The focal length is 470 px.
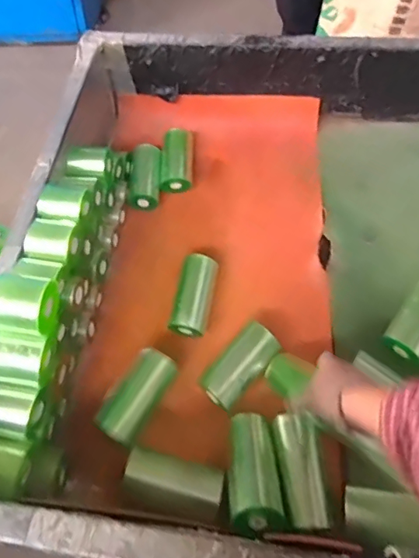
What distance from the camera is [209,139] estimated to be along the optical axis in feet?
3.170

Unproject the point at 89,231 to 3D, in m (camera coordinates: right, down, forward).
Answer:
(-0.190, -0.084, 0.735)

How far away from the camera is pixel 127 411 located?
701 millimetres

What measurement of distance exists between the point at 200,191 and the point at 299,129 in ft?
0.822

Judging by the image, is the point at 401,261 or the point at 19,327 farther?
the point at 401,261

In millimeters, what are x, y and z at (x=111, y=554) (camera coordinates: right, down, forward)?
(-97, 245, 531)

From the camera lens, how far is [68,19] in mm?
1280

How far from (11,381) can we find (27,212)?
23.4 centimetres

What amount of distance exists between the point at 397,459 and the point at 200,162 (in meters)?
0.636

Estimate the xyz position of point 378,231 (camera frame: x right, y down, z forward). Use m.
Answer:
(0.304, -0.101, 0.880)

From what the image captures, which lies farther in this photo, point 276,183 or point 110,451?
point 276,183

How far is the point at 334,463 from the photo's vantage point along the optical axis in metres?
0.716

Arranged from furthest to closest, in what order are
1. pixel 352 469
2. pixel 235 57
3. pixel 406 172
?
pixel 406 172
pixel 235 57
pixel 352 469

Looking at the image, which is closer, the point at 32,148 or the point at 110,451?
the point at 110,451

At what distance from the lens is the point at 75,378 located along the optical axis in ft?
2.587

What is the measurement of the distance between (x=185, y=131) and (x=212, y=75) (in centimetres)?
12.7

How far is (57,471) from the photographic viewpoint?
0.700 metres

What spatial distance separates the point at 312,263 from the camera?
0.859 m

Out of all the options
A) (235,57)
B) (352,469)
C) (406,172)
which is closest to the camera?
(352,469)

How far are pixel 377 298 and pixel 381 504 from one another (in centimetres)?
28.2

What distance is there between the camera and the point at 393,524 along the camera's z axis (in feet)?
2.183

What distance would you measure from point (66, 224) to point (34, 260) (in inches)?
2.58

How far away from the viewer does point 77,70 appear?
78.8cm
